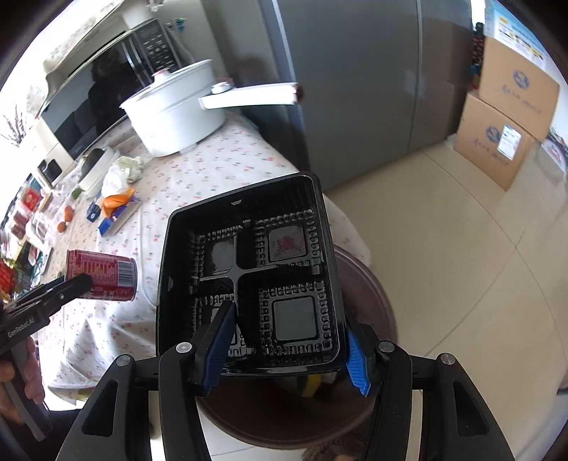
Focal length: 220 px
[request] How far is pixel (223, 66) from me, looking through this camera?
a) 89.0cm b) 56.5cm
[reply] b
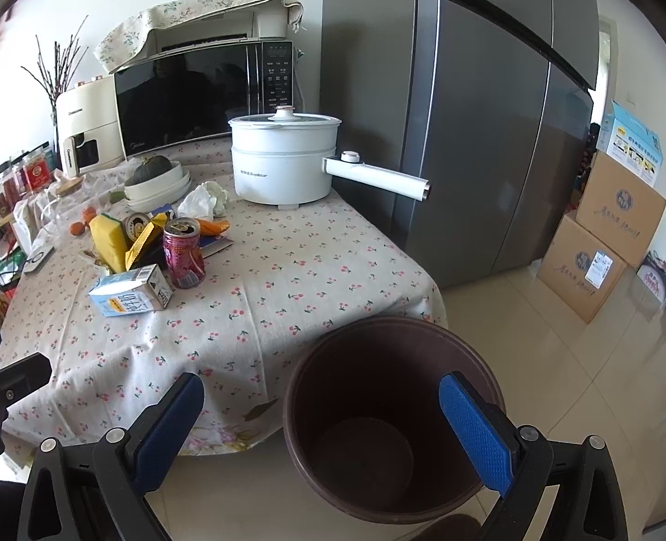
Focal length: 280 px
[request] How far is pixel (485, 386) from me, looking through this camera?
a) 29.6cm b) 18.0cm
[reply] a
